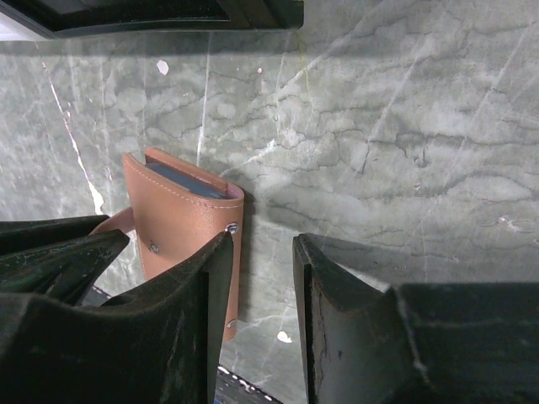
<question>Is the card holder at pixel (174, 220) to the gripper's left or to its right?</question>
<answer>left</answer>
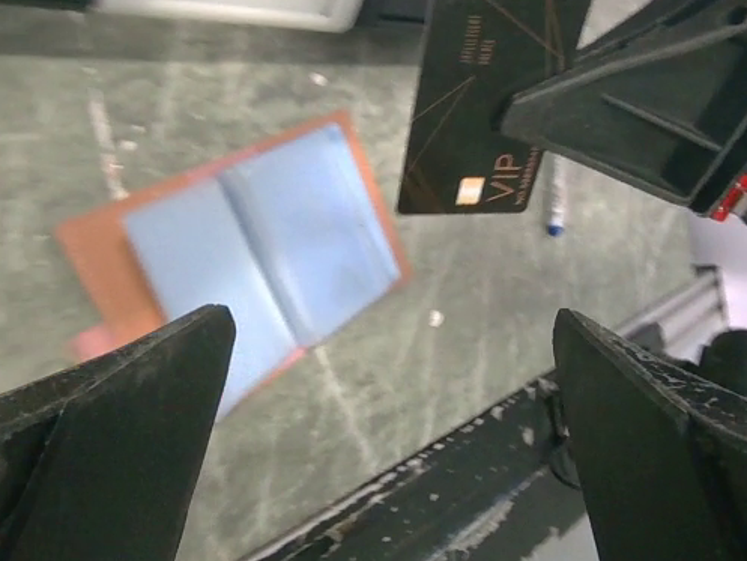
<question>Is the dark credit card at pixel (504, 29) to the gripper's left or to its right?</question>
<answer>right</answer>
